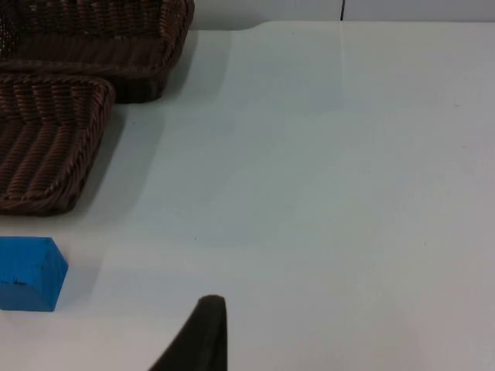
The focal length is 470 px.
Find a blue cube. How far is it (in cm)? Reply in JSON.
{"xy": [33, 266], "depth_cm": 40.6}
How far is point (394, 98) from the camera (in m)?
0.60
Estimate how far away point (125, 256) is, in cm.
46.6
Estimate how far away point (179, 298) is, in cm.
43.4
